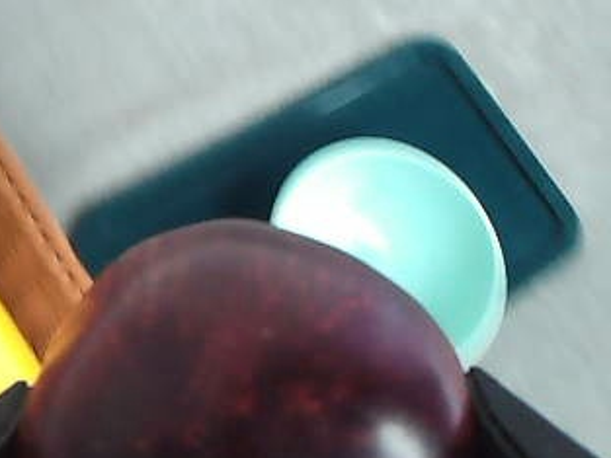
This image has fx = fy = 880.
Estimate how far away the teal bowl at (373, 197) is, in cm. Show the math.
Real span ≈ 12.3 cm
Opposite edges: (308, 156), (505, 303)
Span in pixels = √((505 − 308)² + (303 − 156)²) = 246 px
Distance = focal length × real span / span in pixels = 880 × 12.3 / 246 = 44.0 cm
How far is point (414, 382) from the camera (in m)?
0.098
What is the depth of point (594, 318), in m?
0.516
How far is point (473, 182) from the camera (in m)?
0.527
